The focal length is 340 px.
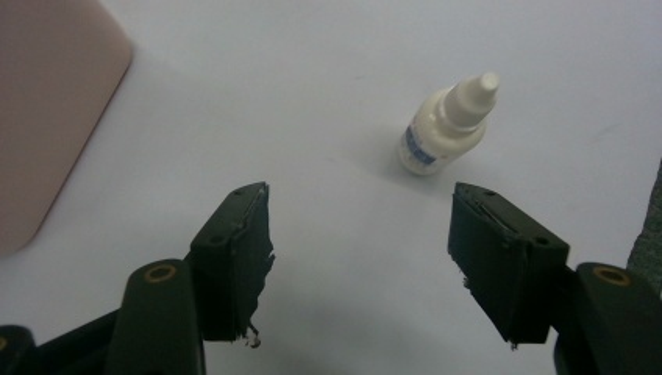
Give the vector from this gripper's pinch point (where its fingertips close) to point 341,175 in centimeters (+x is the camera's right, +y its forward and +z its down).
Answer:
(-0.3, 8.3, -1.3)

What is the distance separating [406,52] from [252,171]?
119 millimetres

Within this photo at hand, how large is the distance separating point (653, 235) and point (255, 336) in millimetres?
229

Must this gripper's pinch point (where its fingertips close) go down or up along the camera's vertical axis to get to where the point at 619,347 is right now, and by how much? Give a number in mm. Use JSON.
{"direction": "down", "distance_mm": 17}

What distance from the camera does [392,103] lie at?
0.204 meters

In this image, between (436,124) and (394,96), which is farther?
(394,96)

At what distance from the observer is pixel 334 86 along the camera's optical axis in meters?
0.205

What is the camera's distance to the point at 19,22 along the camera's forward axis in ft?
0.457

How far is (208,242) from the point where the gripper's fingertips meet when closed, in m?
0.055

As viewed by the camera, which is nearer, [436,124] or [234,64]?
[436,124]

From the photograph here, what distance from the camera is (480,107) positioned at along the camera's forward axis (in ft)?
0.407

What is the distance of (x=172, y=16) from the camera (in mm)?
212

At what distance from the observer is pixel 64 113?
17.3cm

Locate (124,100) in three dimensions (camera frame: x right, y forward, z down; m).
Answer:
(-0.123, 0.202, -0.052)

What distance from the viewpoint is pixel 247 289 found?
0.257 feet

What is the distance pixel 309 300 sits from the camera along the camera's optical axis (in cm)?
18.3

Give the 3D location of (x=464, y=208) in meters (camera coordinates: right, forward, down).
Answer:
(0.036, 0.090, 0.006)

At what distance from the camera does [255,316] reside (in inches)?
7.14

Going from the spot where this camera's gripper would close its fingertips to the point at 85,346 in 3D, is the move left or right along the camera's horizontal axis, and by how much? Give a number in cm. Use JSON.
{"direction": "left", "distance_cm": 5.2}

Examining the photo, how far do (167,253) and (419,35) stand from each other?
0.649 feet

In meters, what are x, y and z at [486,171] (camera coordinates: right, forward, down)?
(0.091, 0.197, -0.009)

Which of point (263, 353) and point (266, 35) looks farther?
point (266, 35)

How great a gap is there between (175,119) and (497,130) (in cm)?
19.1

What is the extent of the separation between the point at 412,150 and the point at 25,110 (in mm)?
182

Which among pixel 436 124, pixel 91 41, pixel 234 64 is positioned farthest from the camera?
pixel 234 64

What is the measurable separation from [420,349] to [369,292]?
0.040 m

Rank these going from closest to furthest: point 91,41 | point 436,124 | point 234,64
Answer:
point 436,124, point 91,41, point 234,64
